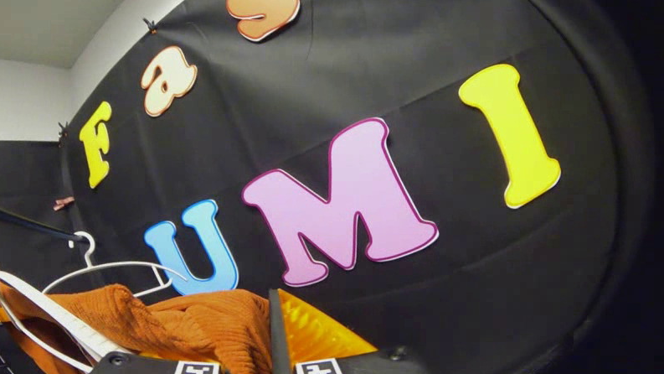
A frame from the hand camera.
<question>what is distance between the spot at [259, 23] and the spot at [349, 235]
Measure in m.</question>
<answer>0.596</answer>
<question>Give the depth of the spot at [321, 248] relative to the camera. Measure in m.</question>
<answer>0.520</answer>
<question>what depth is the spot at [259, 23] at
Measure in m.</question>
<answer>0.535</answer>
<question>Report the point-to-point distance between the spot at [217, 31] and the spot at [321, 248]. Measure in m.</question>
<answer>0.680</answer>
